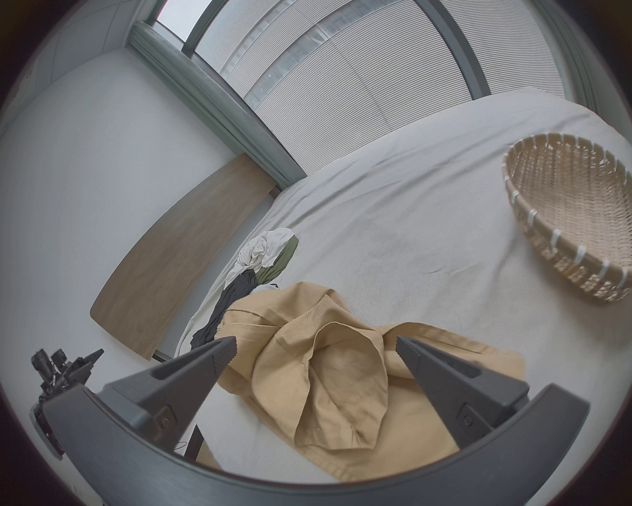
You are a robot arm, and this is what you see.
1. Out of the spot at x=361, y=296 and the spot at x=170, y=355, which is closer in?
the spot at x=361, y=296
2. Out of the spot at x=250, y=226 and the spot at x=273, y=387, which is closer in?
the spot at x=273, y=387
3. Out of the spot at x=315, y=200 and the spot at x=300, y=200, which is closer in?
the spot at x=315, y=200
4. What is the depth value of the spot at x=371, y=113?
0.864 m
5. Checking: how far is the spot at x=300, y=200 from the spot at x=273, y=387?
0.803 m
